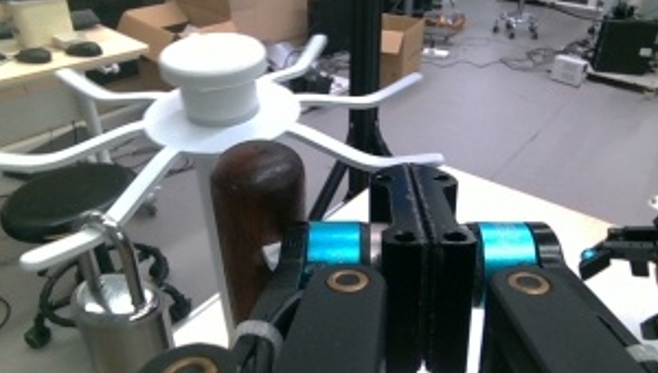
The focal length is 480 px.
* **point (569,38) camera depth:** 3.85 meters.
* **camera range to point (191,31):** 2.18 meters.
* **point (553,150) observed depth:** 2.27 meters.
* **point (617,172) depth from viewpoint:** 2.10 meters.
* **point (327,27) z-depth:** 3.36 meters.
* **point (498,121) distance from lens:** 2.54 meters.
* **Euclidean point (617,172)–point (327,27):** 2.12 meters.
